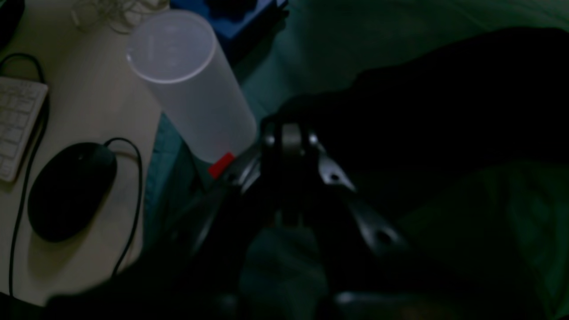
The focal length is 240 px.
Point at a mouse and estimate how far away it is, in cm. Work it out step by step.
Position in the image: (76, 177)
Edge pixels: (41, 237), (96, 143)
Size in the image = √((96 − 41)² + (237 − 143)²) = 109 px
Actual size ≈ 10.3 cm
Depth = focal length × actual size ÷ size in the image = 240 × 10.3 ÷ 109 = 22.7 cm
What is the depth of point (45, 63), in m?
0.314
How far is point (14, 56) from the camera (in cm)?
31.9
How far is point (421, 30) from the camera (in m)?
0.327
